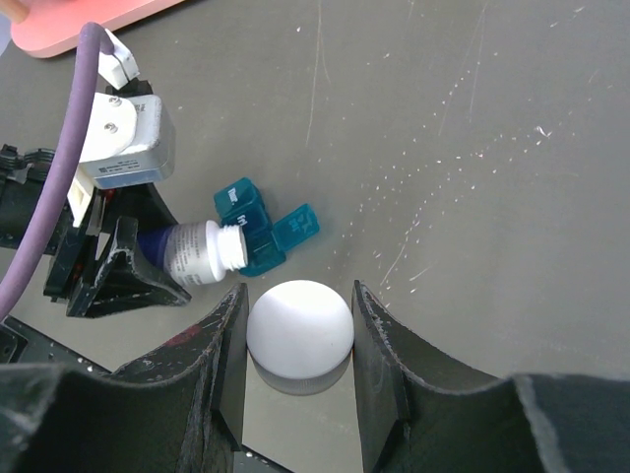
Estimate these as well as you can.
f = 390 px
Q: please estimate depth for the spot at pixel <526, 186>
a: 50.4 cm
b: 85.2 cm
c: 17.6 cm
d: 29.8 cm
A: d
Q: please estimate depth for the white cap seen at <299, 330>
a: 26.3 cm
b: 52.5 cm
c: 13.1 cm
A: c
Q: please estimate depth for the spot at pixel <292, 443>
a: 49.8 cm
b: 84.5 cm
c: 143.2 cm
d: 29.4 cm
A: d
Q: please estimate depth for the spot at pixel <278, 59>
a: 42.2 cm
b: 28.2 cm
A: a
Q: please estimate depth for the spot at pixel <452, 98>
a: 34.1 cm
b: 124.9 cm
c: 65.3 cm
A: a
